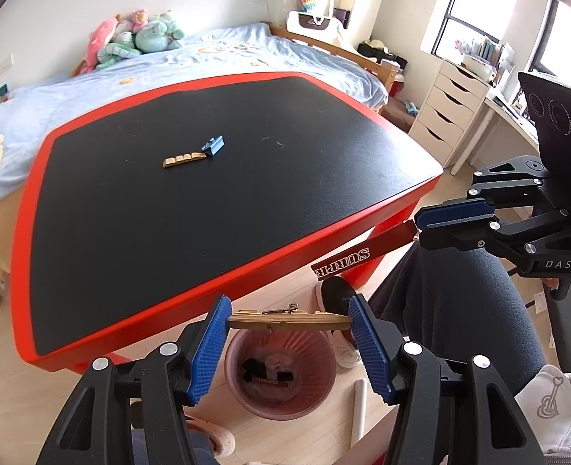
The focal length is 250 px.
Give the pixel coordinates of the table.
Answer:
[167, 209]

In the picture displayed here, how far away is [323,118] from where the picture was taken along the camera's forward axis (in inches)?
17.21

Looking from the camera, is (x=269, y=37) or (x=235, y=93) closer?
(x=235, y=93)

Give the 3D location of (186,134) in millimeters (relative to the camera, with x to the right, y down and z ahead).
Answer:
(-154, -152, 343)

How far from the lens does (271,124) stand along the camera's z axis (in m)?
0.390

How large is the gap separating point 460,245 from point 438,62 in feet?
7.475

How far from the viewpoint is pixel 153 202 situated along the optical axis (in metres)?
0.254

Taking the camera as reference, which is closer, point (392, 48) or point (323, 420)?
point (323, 420)

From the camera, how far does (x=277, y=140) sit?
0.361 metres

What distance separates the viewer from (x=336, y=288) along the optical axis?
0.690 meters

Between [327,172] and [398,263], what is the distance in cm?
18.0

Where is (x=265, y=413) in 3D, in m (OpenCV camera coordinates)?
(-0.037, 0.313, 0.345)

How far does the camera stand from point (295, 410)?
0.382 metres

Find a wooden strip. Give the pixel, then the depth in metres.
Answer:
(288, 320), 0.110 metres

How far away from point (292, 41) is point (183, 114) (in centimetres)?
127.4

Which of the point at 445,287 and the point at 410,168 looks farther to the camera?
the point at 410,168

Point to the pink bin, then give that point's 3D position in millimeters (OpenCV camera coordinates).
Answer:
[282,374], at (-10, 358, 554)

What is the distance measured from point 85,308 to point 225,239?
0.161m

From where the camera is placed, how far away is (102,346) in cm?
16.6

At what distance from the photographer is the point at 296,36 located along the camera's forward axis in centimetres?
116.0
